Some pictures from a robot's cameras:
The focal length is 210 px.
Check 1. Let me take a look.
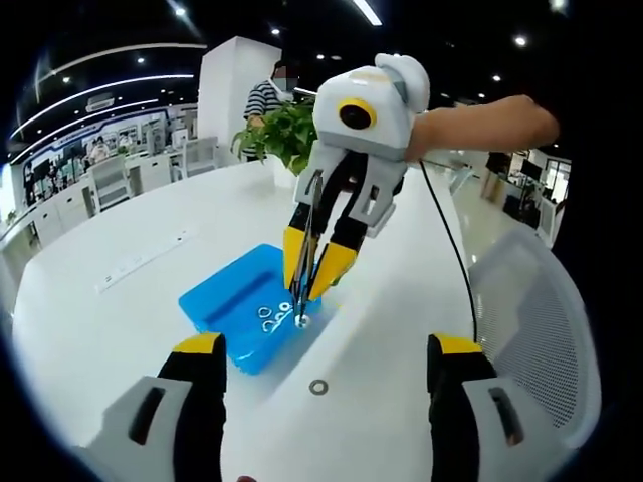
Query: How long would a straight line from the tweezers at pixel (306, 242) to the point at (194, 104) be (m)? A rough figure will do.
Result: 5.89 m or so.
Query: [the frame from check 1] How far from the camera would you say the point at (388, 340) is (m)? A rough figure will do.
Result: About 0.25 m.
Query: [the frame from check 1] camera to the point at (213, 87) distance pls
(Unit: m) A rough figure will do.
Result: I'd say 2.31 m.
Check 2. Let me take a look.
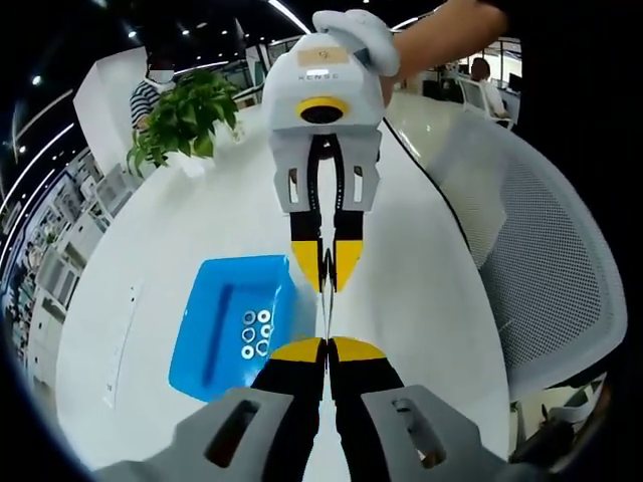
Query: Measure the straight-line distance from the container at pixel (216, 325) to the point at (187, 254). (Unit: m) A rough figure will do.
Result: roughly 0.18 m
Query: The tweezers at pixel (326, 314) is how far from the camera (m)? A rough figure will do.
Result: The depth is 0.23 m.
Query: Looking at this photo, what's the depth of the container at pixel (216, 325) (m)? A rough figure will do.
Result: Roughly 0.23 m.
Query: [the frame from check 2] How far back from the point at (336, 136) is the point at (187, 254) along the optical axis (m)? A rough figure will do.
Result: The point at (187, 254) sits 0.19 m further back.
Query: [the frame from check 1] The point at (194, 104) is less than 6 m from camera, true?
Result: Yes
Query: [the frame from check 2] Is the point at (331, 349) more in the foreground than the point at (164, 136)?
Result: Yes
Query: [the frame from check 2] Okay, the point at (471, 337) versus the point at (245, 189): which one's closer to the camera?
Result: Looks like the point at (471, 337).
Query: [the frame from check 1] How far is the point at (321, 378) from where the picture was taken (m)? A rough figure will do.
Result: 0.20 m.
